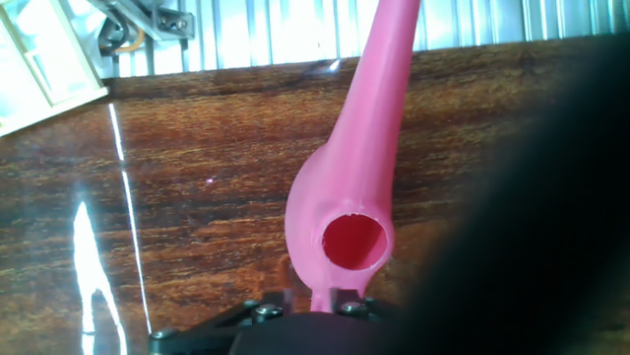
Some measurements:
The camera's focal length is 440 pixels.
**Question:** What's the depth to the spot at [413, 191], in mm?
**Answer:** It's about 516 millimetres away.

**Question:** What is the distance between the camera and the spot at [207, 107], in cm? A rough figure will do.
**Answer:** Looks like 52 centimetres.

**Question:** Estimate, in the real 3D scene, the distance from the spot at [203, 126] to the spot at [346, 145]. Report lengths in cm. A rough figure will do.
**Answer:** About 29 centimetres.

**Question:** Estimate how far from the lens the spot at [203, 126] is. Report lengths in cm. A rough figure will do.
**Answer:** I'd say 52 centimetres.

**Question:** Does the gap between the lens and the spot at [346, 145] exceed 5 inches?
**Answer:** Yep

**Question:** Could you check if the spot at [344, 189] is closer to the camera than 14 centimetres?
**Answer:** Nope

